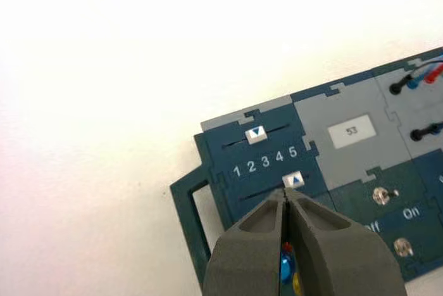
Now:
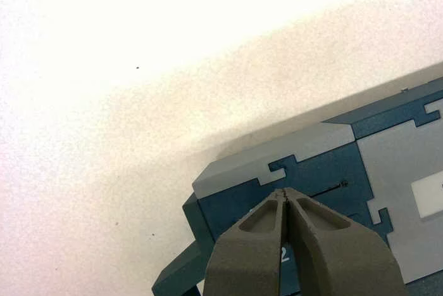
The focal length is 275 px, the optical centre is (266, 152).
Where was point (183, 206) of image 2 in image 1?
[194, 135]
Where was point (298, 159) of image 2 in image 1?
[261, 111]
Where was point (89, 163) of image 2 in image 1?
[125, 141]
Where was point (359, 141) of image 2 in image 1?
[294, 103]
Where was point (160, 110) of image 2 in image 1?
[177, 109]
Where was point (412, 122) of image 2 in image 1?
[323, 94]
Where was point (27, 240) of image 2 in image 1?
[70, 196]
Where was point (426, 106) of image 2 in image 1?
[331, 86]
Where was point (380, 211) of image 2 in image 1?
[310, 142]
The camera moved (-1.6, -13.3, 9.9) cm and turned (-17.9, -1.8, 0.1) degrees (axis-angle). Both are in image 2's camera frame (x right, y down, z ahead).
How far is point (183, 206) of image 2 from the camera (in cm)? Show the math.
Match in image 1: (194, 135)
Lens distortion: small
Corrected for the turn = (194, 135) rotated by (17.9, 1.8, -0.1) degrees = (198, 45)
Disparity in y = 45 - 206 = -161 px
Pixels from centre = 45 - 152 = -107 px
Depth = (focal length × move down - pixels from centre × move ahead) / disparity = (275 × (-13.3) - (-107) × 9.9) / (-161) = (-3657.5 - (-1059.3)) / (-161) = -2598.2 / (-161) = 16.1 cm
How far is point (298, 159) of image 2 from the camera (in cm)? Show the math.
Match in image 1: (261, 111)
Lens distortion: small
Corrected for the turn = (261, 111) rotated by (17.9, 1.8, -0.1) degrees = (269, 16)
Disparity in y = 16 - 159 = -143 px
Pixels from centre = 16 - 152 = -136 px
Depth = (focal length × move down - pixels from centre × move ahead) / disparity = (275 × (-13.3) - (-136) × 9.9) / (-143) = (-3657.5 - (-1346.4)) / (-143) = -2311.1 / (-143) = 16.2 cm
